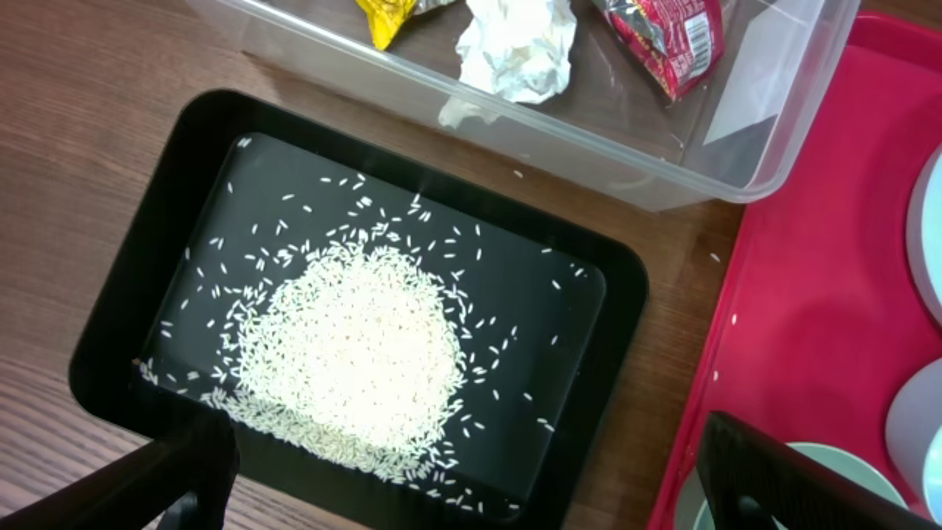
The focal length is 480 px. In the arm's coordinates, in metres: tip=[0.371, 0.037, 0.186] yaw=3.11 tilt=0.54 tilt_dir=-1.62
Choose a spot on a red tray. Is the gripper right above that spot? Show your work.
Red tray: at (826, 333)
Going straight down, the gripper lands at: (464, 349)
Error right in the picture ~ 0.225 m
Error up in the picture ~ 0.012 m
Picture right, in the arm's axes = (cos(yaw), sin(yaw)) = (cos(3.11), sin(3.11)) = (-1.000, 0.032)
Picture up, in the arm's axes = (-sin(yaw), cos(yaw)) = (-0.032, -1.000)
Move = error right * picture right + error up * picture up = 0.225 * (-1.000, 0.032) + 0.012 * (-0.032, -1.000) = (-0.225, -0.005) m
Target = tip + move = (0.371, 0.037) + (-0.225, -0.005) = (0.146, 0.032) m
Distance to move = sqrt((-0.225)**2 + (-0.005)**2) = 0.225 m
Lined up (within 0.02 m)? 0.225 >= 0.02, so no
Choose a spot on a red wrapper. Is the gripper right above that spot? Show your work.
Red wrapper: at (668, 30)
Going straight down, the gripper lands at: (464, 349)
Error right in the picture ~ 0.107 m
Error up in the picture ~ 0.173 m
Picture right, in the arm's axes = (cos(yaw), sin(yaw)) = (cos(3.11), sin(3.11)) = (-1.000, 0.032)
Picture up, in the arm's axes = (-sin(yaw), cos(yaw)) = (-0.032, -1.000)
Move = error right * picture right + error up * picture up = 0.107 * (-1.000, 0.032) + 0.173 * (-0.032, -1.000) = (-0.113, -0.170) m
Target = tip + move = (0.371, 0.037) + (-0.113, -0.170) = (0.258, -0.133) m
Distance to move = sqrt((-0.113)**2 + (-0.170)**2) = 0.204 m
Lined up (within 0.02 m)? 0.204 >= 0.02, so no
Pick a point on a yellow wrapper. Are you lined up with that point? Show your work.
Yellow wrapper: at (387, 24)
Going straight down, the gripper lands at: (464, 349)
Error right in the picture ~ -0.048 m
Error up in the picture ~ 0.193 m
Picture right, in the arm's axes = (cos(yaw), sin(yaw)) = (cos(3.11), sin(3.11)) = (-1.000, 0.032)
Picture up, in the arm's axes = (-sin(yaw), cos(yaw)) = (-0.032, -1.000)
Move = error right * picture right + error up * picture up = -0.048 * (-1.000, 0.032) + 0.193 * (-0.032, -1.000) = (0.042, -0.195) m
Target = tip + move = (0.371, 0.037) + (0.042, -0.195) = (0.413, -0.158) m
Distance to move = sqrt(0.042**2 + (-0.195)**2) = 0.199 m
Lined up (within 0.02 m)? 0.199 >= 0.02, so no
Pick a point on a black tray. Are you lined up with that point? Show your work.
Black tray: at (521, 468)
Going straight down, the gripper lands at: (464, 349)
Error right in the picture ~ 0.036 m
Error up in the picture ~ -0.071 m
Picture right, in the arm's axes = (cos(yaw), sin(yaw)) = (cos(3.11), sin(3.11)) = (-1.000, 0.032)
Picture up, in the arm's axes = (-sin(yaw), cos(yaw)) = (-0.032, -1.000)
Move = error right * picture right + error up * picture up = 0.036 * (-1.000, 0.032) + (-0.071) * (-0.032, -1.000) = (-0.034, 0.072) m
Target = tip + move = (0.371, 0.037) + (-0.034, 0.072) = (0.337, 0.109) m
Distance to move = sqrt((-0.034)**2 + 0.072**2) = 0.080 m
Lined up (within 0.02 m)? 0.080 >= 0.02, so no
